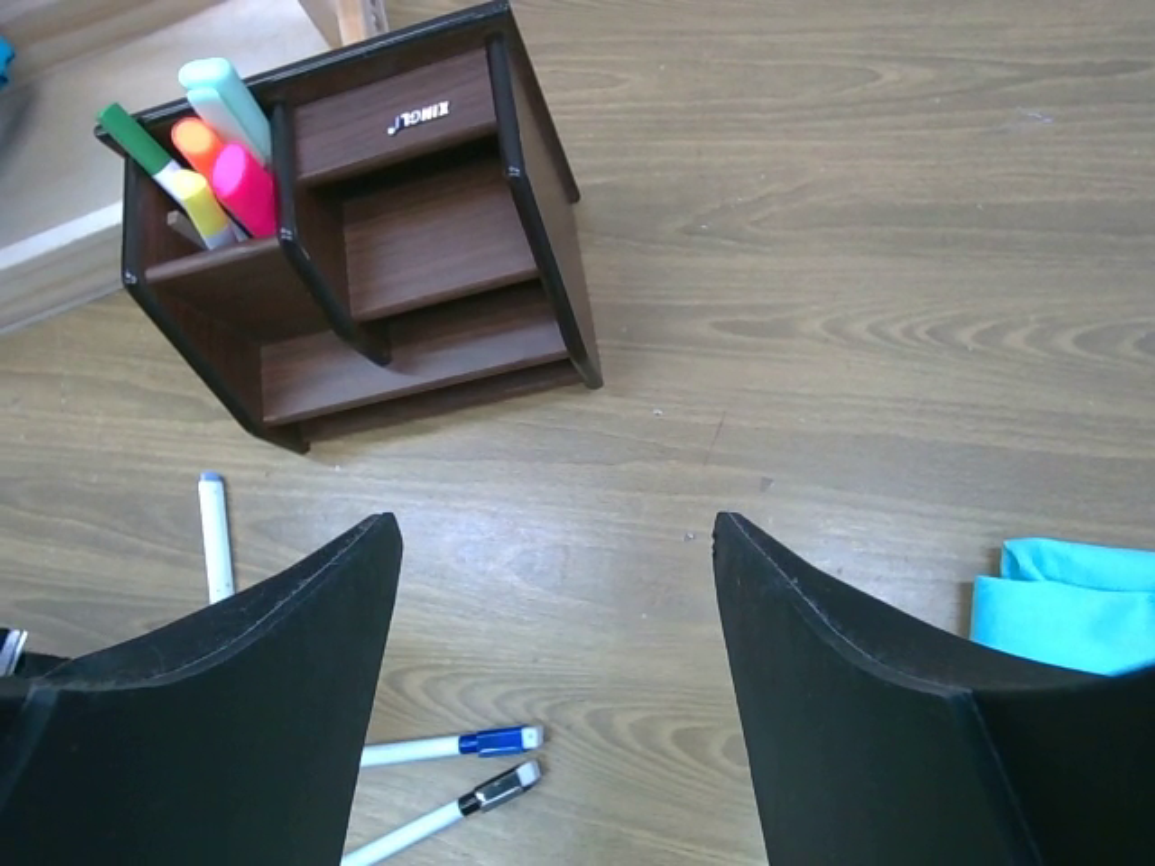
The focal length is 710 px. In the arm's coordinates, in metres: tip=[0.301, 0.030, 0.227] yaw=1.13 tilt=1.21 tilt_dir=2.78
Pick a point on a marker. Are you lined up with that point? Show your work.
Marker: at (502, 740)
Spot straight below the gripper: (665, 615)
Gap right in the image ≈ -0.079 m
Gap up in the image ≈ -0.056 m
Image right, in the arm's axes = (cos(yaw), sin(yaw)) = (cos(1.13), sin(1.13)) = (0.427, 0.904)
Image up, in the arm's axes = (-sin(yaw), cos(yaw)) = (-0.904, 0.427)
Move = gap right × image right + gap up × image up = -0.079 × (0.427, 0.904) + (-0.056) × (-0.904, 0.427) = (0.017, -0.095) m
Goal = tip + move = (0.301, 0.030) + (0.017, -0.095) = (0.318, -0.065) m
Length of the move = √(0.017² + (-0.095)²) = 0.097 m
Lined up (within 0.02 m)? 0.097 ≥ 0.02, so no
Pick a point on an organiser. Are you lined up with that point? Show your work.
Organiser: at (415, 289)
Spot straight below the gripper: (665, 615)
Gap right in the image ≈ -0.098 m
Gap up in the image ≈ 0.143 m
Image right, in the arm's axes = (cos(yaw), sin(yaw)) = (cos(1.13), sin(1.13)) = (0.427, 0.904)
Image up, in the arm's axes = (-sin(yaw), cos(yaw)) = (-0.904, 0.427)
Move = gap right × image right + gap up × image up = -0.098 × (0.427, 0.904) + 0.143 × (-0.904, 0.427) = (-0.171, -0.028) m
Goal = tip + move = (0.301, 0.030) + (-0.171, -0.028) = (0.130, 0.002) m
Length of the move = √((-0.171)² + (-0.028)²) = 0.173 m
Lined up (within 0.02 m)? 0.173 ≥ 0.02, so no
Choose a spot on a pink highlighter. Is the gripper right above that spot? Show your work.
Pink highlighter: at (242, 184)
Spot straight below the gripper: (665, 615)
Gap right in the image ≈ -0.146 m
Gap up in the image ≈ 0.161 m
Image right, in the arm's axes = (cos(yaw), sin(yaw)) = (cos(1.13), sin(1.13)) = (0.427, 0.904)
Image up, in the arm's axes = (-sin(yaw), cos(yaw)) = (-0.904, 0.427)
Move = gap right × image right + gap up × image up = -0.146 × (0.427, 0.904) + 0.161 × (-0.904, 0.427) = (-0.208, -0.063) m
Goal = tip + move = (0.301, 0.030) + (-0.208, -0.063) = (0.093, -0.033) m
Length of the move = √((-0.208)² + (-0.063)²) = 0.217 m
Lined up (within 0.02 m)? 0.217 ≥ 0.02, so no
